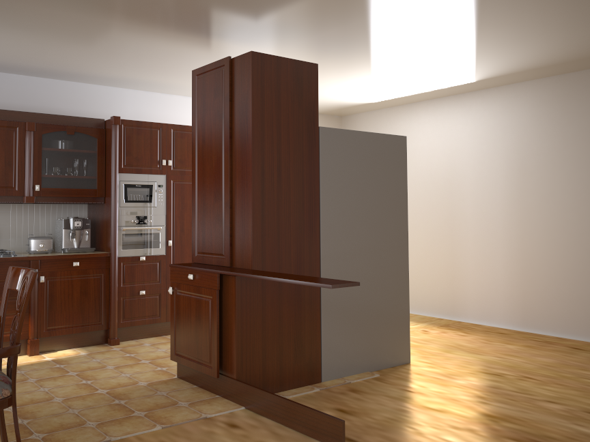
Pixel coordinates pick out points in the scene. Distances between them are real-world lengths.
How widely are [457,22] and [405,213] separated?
147cm

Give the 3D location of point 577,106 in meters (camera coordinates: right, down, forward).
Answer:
(2.60, -1.05, 5.57)

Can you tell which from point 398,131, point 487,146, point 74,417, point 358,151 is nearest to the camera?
point 74,417

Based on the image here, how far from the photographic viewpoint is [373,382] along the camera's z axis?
13.8ft

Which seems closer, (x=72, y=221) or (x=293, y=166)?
(x=293, y=166)

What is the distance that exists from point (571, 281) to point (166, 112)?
170 inches

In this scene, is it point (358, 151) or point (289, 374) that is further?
point (358, 151)

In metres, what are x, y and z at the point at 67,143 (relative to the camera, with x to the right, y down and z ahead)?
(-2.01, -0.68, 5.26)

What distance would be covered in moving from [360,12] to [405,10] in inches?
11.1

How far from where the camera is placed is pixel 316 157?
4.14 meters

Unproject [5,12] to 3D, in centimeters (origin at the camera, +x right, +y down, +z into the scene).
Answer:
(-185, -133, 374)

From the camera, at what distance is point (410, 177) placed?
23.3ft

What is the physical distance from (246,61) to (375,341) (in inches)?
87.1

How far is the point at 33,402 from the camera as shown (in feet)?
12.2

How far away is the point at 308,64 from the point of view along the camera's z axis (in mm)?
4094

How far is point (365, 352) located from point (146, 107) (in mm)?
3461

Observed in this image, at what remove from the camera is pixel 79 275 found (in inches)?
206

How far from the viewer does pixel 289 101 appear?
399 cm

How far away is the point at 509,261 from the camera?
6151 millimetres

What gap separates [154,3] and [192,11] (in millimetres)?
260

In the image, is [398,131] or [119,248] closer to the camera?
[119,248]

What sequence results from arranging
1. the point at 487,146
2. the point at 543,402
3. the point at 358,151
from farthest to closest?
the point at 487,146
the point at 358,151
the point at 543,402

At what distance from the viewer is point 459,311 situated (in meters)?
6.62
